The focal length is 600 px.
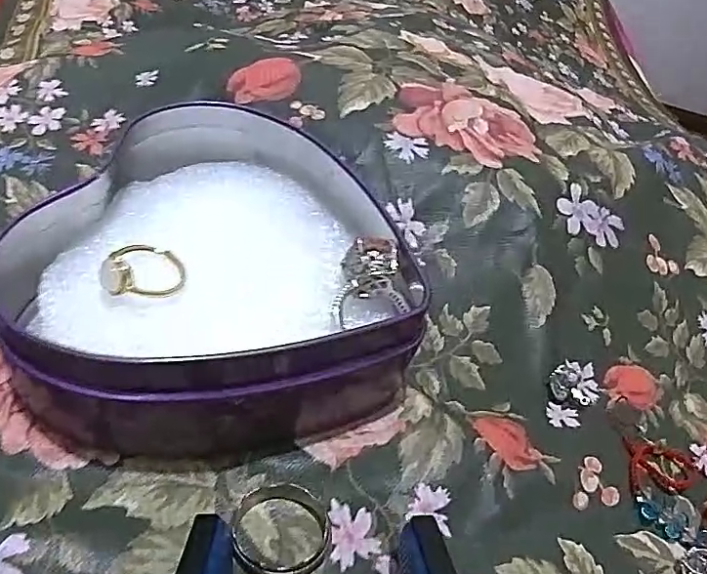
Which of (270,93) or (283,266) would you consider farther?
(270,93)

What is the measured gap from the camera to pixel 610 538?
0.133 meters

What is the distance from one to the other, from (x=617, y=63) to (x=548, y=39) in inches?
4.68

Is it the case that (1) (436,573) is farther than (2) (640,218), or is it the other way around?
(2) (640,218)

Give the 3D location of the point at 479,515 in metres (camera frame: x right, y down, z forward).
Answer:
(0.030, 0.052, 0.130)

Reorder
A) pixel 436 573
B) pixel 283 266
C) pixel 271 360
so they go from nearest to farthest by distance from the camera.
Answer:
pixel 436 573 → pixel 271 360 → pixel 283 266

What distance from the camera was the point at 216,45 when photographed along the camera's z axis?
0.765 feet

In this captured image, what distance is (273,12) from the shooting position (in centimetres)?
48.2

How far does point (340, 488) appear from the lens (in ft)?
0.425

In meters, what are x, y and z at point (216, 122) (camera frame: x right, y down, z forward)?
(-0.039, -0.049, 0.169)

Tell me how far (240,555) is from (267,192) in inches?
3.70

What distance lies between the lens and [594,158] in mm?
221

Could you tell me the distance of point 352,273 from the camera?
140mm

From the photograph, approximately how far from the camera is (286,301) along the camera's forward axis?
134mm

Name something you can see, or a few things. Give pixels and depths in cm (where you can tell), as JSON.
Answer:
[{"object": "gold ring", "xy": [146, 271]}, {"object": "small clear crystal bead", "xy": [569, 380]}, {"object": "dark green floral cloth", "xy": [512, 78], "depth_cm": 27.3}, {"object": "silver band ring", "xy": [279, 530]}, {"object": "purple heart-shaped tin", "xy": [210, 395], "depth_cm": 11.3}]

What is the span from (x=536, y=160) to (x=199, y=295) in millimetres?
134

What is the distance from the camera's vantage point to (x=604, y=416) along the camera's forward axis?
16.5 centimetres

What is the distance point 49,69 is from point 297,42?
0.342 feet
